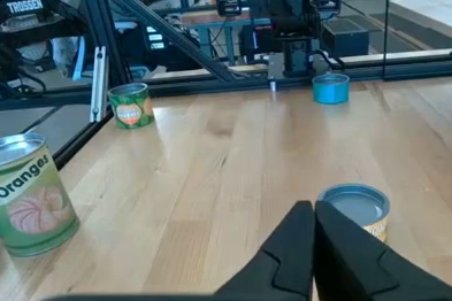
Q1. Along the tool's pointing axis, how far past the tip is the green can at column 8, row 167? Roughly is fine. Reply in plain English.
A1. The fingertips would draw level with the green can at column 8, row 167 after a forward move of 20 cm.

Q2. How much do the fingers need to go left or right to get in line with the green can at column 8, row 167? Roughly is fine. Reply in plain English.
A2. Lining my fingers up with the green can at column 8, row 167 takes a sideways move of 24 cm left.

